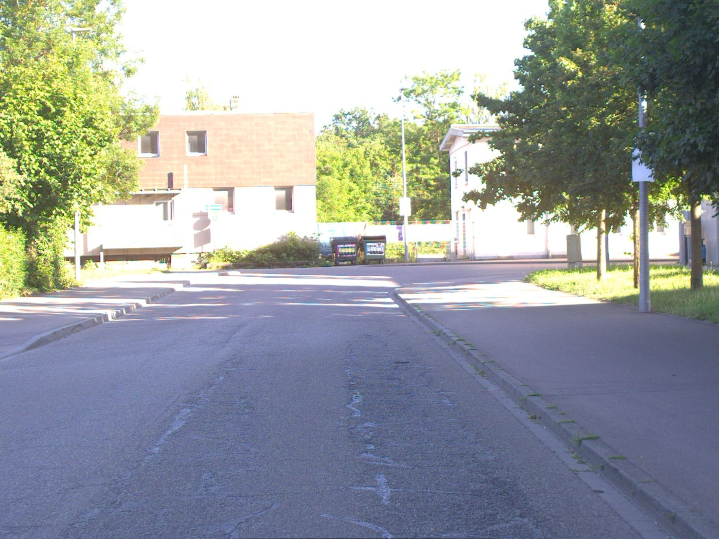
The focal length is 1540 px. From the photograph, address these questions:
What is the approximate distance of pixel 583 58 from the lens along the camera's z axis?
111 feet

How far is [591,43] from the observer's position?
33.8 meters

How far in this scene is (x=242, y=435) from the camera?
40.8 feet

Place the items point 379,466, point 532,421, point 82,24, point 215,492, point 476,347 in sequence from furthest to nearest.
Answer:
point 82,24
point 476,347
point 532,421
point 379,466
point 215,492

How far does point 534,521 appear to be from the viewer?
28.5 ft

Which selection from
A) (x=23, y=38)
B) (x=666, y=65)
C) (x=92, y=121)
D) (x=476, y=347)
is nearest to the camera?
(x=666, y=65)

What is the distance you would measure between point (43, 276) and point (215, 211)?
103 feet

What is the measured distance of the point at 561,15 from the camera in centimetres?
3939

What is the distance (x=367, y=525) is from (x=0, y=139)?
30.1m

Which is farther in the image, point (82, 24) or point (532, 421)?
point (82, 24)

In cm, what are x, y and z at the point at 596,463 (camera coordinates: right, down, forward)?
(165, 135, 1078)

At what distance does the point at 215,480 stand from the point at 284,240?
66.1m

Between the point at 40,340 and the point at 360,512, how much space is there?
1675cm

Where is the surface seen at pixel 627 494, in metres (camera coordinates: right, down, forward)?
(1.67, 1.39, 9.62)

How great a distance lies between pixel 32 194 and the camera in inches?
1413

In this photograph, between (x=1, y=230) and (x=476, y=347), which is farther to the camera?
(x=1, y=230)

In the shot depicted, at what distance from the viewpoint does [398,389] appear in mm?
16114

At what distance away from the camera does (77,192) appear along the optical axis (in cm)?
4414

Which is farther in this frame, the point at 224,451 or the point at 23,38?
the point at 23,38

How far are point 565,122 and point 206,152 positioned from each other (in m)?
46.7

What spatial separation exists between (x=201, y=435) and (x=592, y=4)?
80.6 ft

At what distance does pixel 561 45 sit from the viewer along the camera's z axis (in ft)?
118

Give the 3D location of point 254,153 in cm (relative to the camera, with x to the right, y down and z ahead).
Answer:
(-516, -568, 7573)
